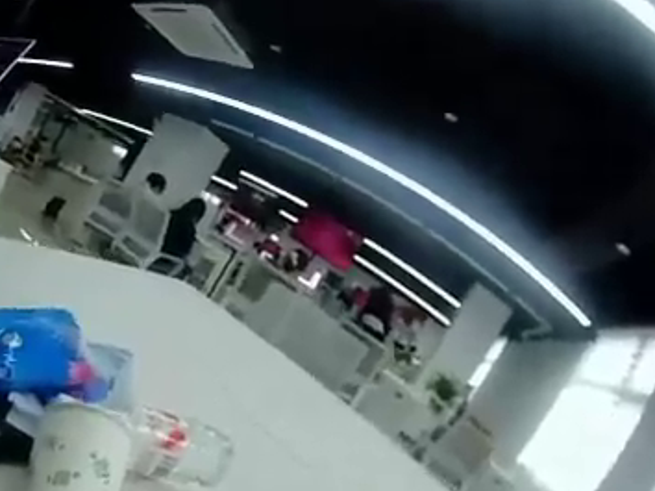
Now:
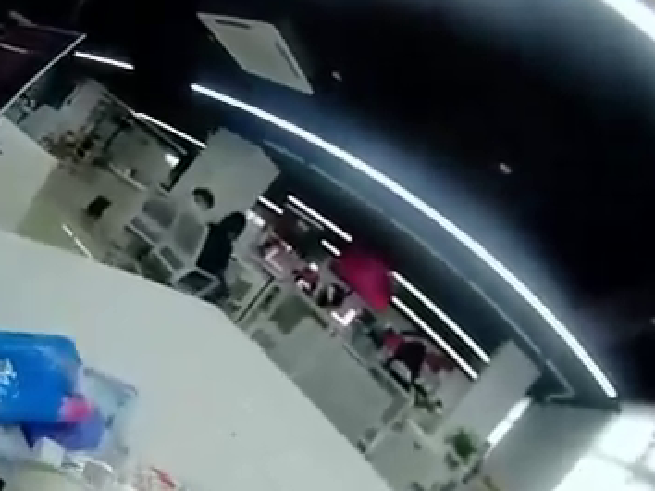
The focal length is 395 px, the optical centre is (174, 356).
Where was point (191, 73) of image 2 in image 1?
[130, 63]
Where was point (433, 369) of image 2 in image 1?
[406, 322]
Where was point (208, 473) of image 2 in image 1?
[206, 422]
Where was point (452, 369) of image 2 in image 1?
[425, 319]
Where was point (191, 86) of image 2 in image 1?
[132, 76]
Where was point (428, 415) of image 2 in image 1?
[407, 367]
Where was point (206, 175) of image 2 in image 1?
[157, 160]
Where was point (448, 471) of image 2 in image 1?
[434, 416]
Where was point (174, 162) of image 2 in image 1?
[123, 152]
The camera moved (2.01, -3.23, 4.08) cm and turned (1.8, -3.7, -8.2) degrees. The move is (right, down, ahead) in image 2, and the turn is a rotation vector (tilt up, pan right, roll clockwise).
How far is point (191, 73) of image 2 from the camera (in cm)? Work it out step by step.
Match in image 1: (130, 63)
Lens distortion: too large to triangulate
Depth by eye ≈ 433.1 cm
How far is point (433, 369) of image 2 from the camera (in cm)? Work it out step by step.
Match in image 1: (406, 322)
Lens distortion: too large to triangulate
Depth by eye ≈ 480.5 cm
